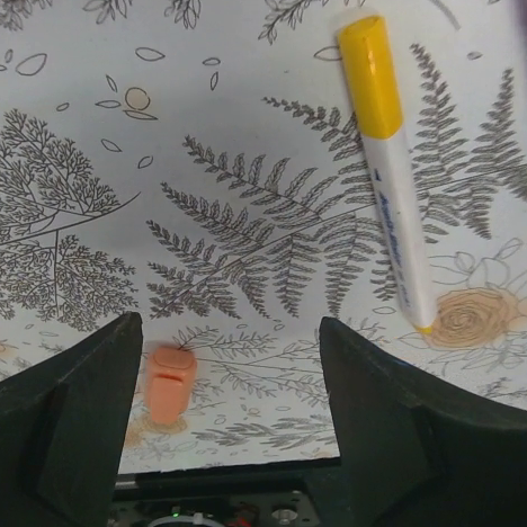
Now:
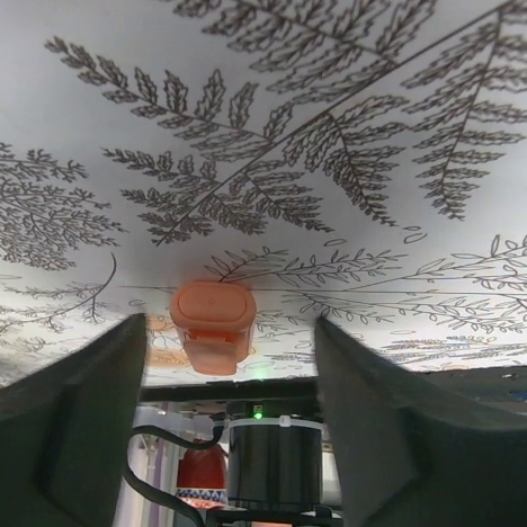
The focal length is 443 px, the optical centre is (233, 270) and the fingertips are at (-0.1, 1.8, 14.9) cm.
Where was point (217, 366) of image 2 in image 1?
[170, 412]
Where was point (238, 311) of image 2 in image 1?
[187, 364]
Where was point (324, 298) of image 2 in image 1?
[235, 370]
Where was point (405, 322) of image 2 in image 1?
[283, 397]
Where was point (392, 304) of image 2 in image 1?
[273, 379]
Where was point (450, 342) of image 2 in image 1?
[313, 422]
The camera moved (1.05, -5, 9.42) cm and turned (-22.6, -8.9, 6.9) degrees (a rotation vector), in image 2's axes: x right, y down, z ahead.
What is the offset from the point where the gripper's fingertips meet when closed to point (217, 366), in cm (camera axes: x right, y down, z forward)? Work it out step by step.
Match in image 1: (170, 412)
Lens distortion: small
Corrected for the turn = (170, 412) rotated by (22.6, 8.9, -6.9) degrees = (247, 234)
Parallax in y = 234 − 366 = -132 px
Pixels from centre = 234 − 270 = -36 px
Depth = (focal length × move down − pixels from centre × move ahead) / parallax = (443 × (-5) − (-36) × 9.42) / (-132) = (-2215 − (-339.12)) / (-132) = -1875.88 / (-132) = 14.2 cm
Right of the camera = (x − centre x) × depth / focal length = (217 − 233) × 14.2 / 443 = -0.5 cm
Down from the camera = (y − centre y) × depth / focal length = (366 − 270) × 14.2 / 443 = 3.1 cm
From the fingertips = (right, down, depth) − fingertips = (-0.5, 3.1, 14.2) − (-0.1, 1.8, 14.9) = (-0.4, 1.3, -0.7) cm
Between the fingers? yes
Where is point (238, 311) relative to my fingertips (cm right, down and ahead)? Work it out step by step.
Match in image 1: (187, 364)
Lens distortion: small
Corrected for the turn = (187, 364) rotated by (22.6, 8.9, -6.9) degrees = (258, 188)
Parallax in y = 188 − 311 = -123 px
Pixels from centre = 188 − 270 = -82 px
Depth = (focal length × move down − pixels from centre × move ahead) / parallax = (443 × (-5) − (-82) × 9.42) / (-123) = (-2215 − (-772.44)) / (-123) = -1442.56 / (-123) = 11.7 cm
Right of the camera = (x − centre x) × depth / focal length = (238 − 233) × 11.7 / 443 = 0.1 cm
Down from the camera = (y − centre y) × depth / focal length = (311 − 270) × 11.7 / 443 = 1.1 cm
From the fingertips = (right, down, depth) − fingertips = (0.1, 1.1, 11.7) − (-0.1, 1.8, 14.9) = (0.2, -0.7, -3.2) cm
Between the fingers? no
